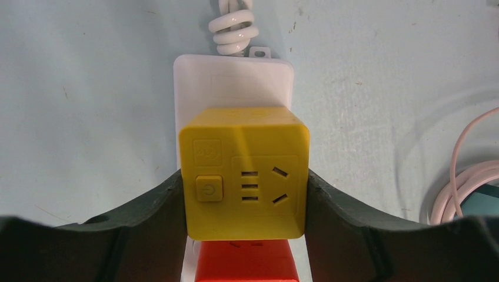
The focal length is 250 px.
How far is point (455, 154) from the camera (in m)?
0.182
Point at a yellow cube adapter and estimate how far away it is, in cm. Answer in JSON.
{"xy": [244, 155], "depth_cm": 11.1}
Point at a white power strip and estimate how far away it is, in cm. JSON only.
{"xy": [233, 73], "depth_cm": 15.9}
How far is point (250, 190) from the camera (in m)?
0.115
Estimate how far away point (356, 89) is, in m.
0.194
